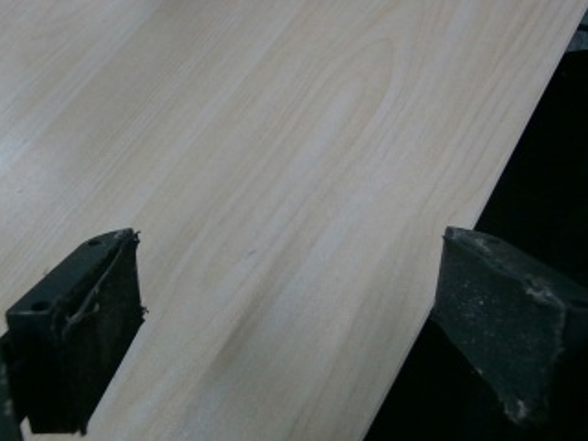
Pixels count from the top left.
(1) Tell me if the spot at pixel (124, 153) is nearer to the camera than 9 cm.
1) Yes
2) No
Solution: 2
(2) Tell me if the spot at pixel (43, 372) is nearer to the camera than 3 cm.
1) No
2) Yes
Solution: 1
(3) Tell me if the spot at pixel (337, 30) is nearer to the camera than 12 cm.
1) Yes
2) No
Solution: 2
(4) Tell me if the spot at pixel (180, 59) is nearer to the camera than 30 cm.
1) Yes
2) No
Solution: 1
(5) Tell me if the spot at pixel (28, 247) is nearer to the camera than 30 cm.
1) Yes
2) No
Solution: 1
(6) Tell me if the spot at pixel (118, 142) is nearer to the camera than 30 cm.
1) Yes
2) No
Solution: 1
